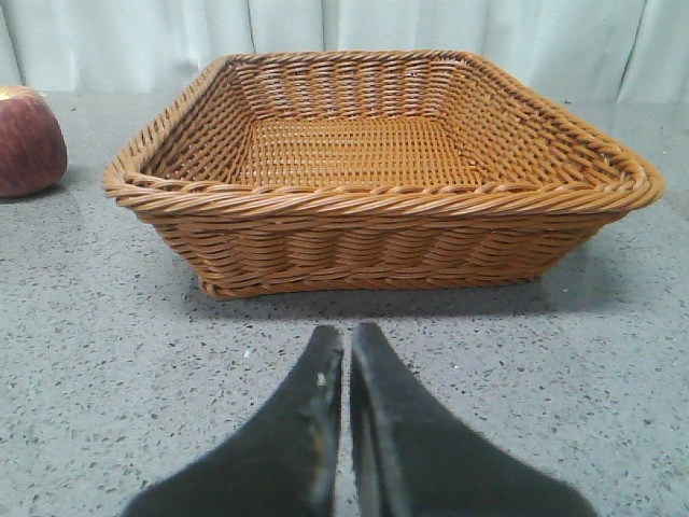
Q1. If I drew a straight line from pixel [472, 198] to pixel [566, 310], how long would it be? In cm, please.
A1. 9

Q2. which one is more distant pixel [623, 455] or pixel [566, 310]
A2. pixel [566, 310]

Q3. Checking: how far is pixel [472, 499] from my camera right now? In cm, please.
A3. 5

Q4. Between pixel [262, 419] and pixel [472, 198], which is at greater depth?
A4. pixel [472, 198]

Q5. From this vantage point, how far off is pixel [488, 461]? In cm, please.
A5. 6

